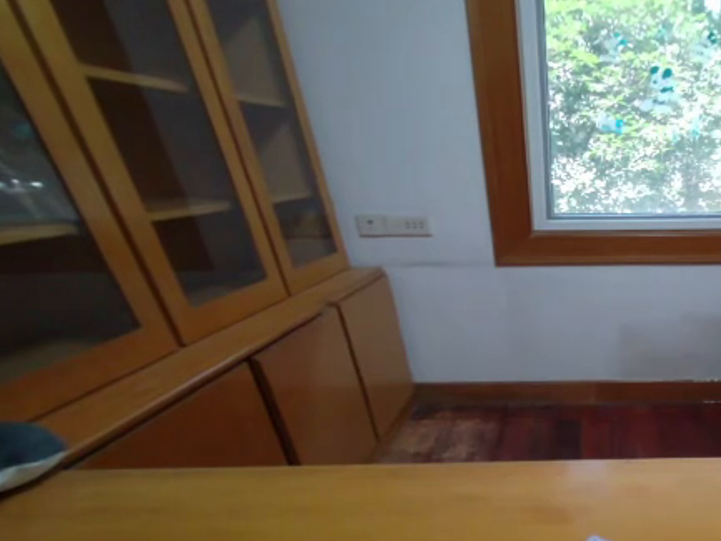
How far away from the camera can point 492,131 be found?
1631 mm

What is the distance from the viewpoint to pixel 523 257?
172.1cm

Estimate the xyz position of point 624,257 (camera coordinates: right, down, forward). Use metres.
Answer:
(0.851, -0.089, 1.651)

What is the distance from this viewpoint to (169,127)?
6.871 ft

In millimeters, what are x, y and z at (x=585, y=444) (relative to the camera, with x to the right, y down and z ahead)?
(671, 742, 1509)

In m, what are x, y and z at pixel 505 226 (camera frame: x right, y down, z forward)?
(0.443, -0.205, 1.719)

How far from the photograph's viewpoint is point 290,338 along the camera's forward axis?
52.05 inches

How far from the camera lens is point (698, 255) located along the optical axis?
63.09 inches

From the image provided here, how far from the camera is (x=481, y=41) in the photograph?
1.572 metres

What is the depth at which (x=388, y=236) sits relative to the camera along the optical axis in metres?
1.944

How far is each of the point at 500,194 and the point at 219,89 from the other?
0.737 metres

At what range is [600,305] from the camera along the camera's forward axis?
5.682ft

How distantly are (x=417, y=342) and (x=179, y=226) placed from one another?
3.046 feet

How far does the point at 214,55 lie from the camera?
1454mm
